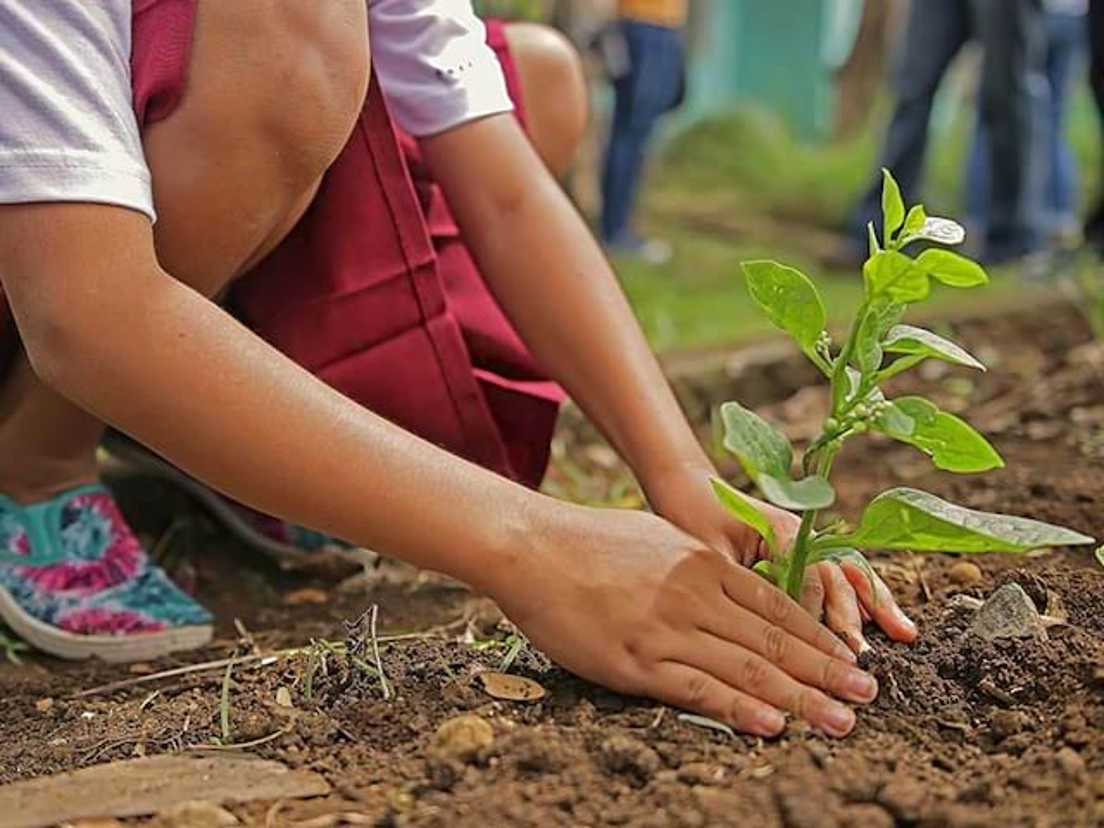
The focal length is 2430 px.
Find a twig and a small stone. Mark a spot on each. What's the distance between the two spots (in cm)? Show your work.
Twig: at (250, 659), depth ≈ 101.0 cm
Small stone: at (1008, 616), depth ≈ 93.6 cm
Gap in the image plane ≈ 30.2 cm
Depth gap = 101.0 - 93.6 = 7.4 cm
Total distance = sqrt(gap in the image plane^2 + depth gap^2) = sqrt(30.2^2 + 7.4^2) = 31.1 cm
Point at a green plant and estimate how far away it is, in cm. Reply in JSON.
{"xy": [873, 409], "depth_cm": 86.4}
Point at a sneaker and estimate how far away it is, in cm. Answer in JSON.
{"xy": [242, 518], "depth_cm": 124.8}
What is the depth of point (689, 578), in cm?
87.4
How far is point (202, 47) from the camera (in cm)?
98.7
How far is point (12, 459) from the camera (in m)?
1.146
